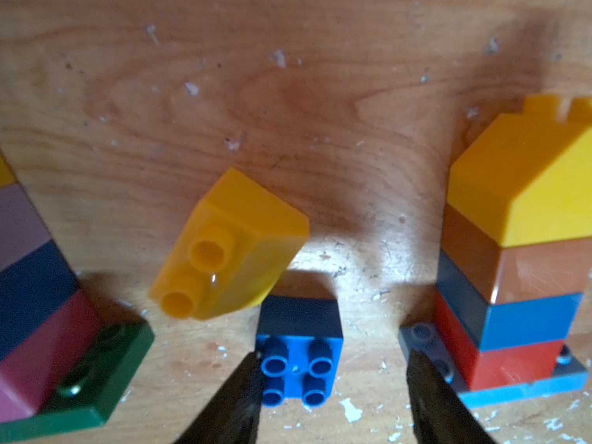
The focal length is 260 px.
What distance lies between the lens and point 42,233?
97mm

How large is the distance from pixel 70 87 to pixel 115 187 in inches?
1.08

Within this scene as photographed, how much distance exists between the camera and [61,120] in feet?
0.278

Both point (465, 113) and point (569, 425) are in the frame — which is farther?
point (569, 425)

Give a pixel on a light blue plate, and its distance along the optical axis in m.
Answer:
[527, 389], 0.090 m

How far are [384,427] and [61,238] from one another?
0.175m

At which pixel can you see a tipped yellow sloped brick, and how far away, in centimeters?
(232, 239), 6.6 centimeters

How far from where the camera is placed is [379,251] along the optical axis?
0.333 ft

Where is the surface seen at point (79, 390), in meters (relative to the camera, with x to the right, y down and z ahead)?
(-0.065, 0.049, 0.092)

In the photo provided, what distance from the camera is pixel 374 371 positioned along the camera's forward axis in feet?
0.428

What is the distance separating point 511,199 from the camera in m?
0.061

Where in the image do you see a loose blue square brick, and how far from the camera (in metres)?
[300, 352], 0.098 metres

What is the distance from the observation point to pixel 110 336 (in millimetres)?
106

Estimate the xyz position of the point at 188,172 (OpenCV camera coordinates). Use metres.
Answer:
(-0.034, -0.015, 0.090)

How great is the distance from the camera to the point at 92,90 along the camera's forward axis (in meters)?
0.081

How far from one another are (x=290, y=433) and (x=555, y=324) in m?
0.138

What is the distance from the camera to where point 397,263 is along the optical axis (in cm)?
10.4

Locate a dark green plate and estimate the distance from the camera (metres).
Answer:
(99, 385), 0.093 metres

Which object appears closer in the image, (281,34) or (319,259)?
(281,34)

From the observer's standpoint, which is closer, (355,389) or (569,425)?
(355,389)

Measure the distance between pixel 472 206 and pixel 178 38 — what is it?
0.320 ft
